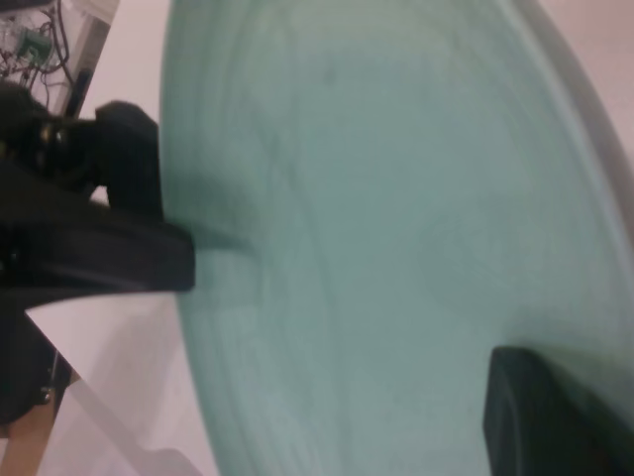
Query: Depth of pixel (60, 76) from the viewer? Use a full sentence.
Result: From where the picture was taken, pixel (60, 76) is about 128.4 cm away.
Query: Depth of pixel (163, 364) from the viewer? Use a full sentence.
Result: From where the picture was taken, pixel (163, 364) is about 51.9 cm away.
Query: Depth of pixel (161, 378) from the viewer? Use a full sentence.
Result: From where the picture was taken, pixel (161, 378) is about 51.5 cm away.
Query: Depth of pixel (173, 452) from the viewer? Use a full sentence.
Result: From where the picture was taken, pixel (173, 452) is about 48.2 cm away.
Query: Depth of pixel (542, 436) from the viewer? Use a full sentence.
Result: From where the picture was taken, pixel (542, 436) is about 9.2 cm away.
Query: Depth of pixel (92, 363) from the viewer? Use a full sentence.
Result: From where the picture was taken, pixel (92, 363) is about 60.8 cm away.
